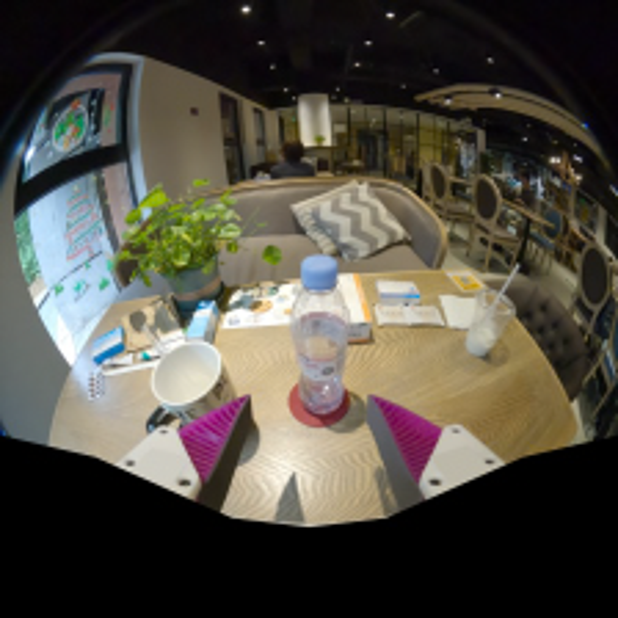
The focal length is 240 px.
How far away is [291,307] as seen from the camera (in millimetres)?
523

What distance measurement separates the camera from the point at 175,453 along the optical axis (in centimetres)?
7.2

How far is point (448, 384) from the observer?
33.4 cm

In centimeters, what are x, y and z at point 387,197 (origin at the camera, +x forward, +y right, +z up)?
(127.3, 45.7, 65.5)

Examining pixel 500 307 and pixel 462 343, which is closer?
pixel 500 307

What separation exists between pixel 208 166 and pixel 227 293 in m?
2.68

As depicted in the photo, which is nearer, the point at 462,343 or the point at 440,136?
the point at 462,343

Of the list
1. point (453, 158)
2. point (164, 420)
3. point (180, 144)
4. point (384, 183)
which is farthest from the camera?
point (453, 158)

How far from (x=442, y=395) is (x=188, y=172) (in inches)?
104.83

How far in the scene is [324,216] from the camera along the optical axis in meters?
1.19

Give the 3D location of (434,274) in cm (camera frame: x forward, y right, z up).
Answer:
(60.8, 34.7, 9.3)

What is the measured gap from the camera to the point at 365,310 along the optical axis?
1.378 ft

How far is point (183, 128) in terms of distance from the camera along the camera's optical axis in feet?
5.34

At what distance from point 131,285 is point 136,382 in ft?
3.27

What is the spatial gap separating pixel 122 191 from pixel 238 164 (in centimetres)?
301.0

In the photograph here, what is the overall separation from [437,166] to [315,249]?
85.49 inches

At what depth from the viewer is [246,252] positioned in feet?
4.08

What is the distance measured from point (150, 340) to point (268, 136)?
19.542 ft

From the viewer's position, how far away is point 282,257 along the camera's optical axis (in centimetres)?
116.6

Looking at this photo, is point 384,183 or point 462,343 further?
point 384,183

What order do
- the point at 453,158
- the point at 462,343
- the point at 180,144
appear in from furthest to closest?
1. the point at 453,158
2. the point at 180,144
3. the point at 462,343

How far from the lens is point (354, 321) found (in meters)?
0.40

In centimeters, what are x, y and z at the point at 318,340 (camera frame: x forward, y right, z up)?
(22.0, 0.7, -3.0)
